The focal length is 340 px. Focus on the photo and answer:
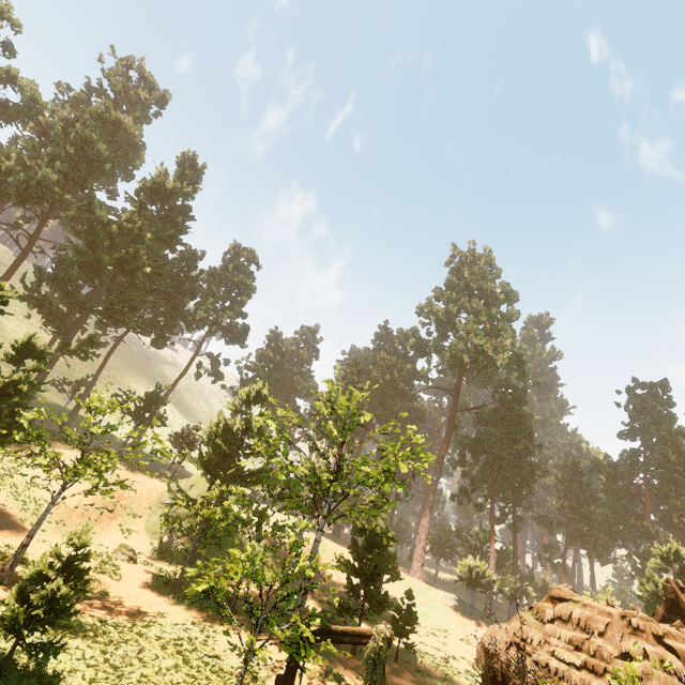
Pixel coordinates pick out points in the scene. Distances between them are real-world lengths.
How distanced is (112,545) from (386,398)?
40507mm

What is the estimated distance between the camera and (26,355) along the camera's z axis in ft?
62.4

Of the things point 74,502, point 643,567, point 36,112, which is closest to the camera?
point 74,502

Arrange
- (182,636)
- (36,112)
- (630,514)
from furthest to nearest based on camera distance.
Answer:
(630,514) → (36,112) → (182,636)

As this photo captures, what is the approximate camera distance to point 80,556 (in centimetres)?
923

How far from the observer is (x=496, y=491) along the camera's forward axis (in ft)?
154

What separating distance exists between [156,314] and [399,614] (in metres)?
36.3

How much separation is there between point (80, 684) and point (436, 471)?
148 feet

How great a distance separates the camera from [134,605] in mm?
16156

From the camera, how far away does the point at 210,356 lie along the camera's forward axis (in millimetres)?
45375

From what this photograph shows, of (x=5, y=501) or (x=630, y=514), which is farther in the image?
(x=630, y=514)

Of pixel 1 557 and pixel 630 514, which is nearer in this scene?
pixel 1 557

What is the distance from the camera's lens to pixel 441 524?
7069 cm

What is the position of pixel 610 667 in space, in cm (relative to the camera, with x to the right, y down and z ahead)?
(821, 994, 1048)

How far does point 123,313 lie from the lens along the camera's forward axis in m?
31.7

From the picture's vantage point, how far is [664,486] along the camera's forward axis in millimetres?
44312

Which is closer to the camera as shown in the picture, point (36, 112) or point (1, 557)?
point (1, 557)

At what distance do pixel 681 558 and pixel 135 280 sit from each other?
5448cm

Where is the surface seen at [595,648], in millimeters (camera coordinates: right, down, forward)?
(8130, 9814, 11000)

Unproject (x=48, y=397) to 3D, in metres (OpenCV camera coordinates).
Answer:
(-34.69, 6.51, 40.44)

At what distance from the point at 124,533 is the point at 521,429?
159ft

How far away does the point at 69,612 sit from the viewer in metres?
8.94

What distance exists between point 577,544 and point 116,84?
325ft
